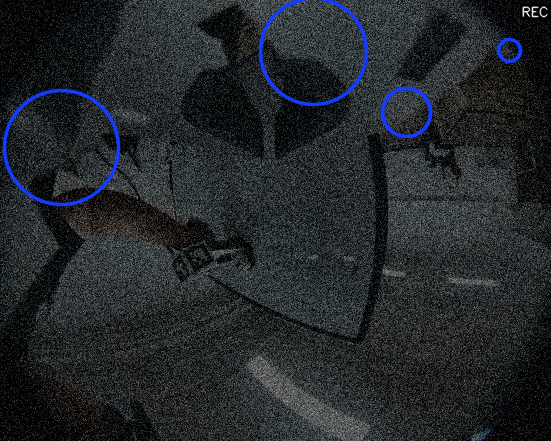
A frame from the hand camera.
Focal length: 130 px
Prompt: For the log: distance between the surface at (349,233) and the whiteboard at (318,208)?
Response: Approx. 7.5 cm

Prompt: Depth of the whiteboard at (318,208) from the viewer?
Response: Approx. 24.9 cm

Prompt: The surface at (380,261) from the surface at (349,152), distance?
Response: Approx. 20.4 cm

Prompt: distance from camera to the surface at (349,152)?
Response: Approx. 19.6 cm

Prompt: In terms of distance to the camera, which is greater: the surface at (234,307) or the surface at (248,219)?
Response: The surface at (234,307)

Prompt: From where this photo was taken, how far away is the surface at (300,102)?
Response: Approx. 7.0 cm

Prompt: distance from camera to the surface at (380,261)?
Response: Approx. 18.9 cm

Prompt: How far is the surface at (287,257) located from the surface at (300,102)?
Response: Approx. 29.8 cm

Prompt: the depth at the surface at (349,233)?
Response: Approx. 22.1 cm

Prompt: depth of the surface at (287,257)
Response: Approx. 31.3 cm

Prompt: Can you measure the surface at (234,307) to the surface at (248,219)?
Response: Approx. 203.8 cm

